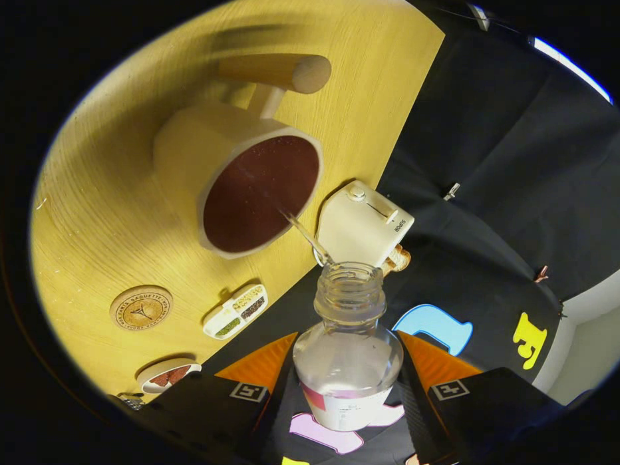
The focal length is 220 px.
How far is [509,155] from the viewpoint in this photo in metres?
0.470

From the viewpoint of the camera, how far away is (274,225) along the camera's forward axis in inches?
5.47

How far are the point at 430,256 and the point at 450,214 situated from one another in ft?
0.840

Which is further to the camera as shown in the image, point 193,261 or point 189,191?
point 193,261

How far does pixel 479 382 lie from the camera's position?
46 millimetres

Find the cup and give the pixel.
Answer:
(252, 184)

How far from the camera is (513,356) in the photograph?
0.431 metres

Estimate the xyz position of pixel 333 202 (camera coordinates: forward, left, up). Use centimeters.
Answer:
(43.4, -4.6, 6.9)

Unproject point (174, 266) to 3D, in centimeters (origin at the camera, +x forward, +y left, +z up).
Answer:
(21.9, 16.2, -4.2)

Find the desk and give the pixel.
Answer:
(99,214)

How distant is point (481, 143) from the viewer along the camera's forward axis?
1.726ft

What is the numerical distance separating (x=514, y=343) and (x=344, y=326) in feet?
3.274

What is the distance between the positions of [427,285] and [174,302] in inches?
29.54

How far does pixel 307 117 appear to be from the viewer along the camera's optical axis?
0.777ft

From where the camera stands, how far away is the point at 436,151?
68.8 cm

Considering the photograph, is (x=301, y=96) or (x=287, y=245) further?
(x=287, y=245)

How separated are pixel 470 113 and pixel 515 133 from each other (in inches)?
7.01

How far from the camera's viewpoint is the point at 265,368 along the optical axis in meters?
0.089

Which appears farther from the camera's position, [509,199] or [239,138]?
[509,199]
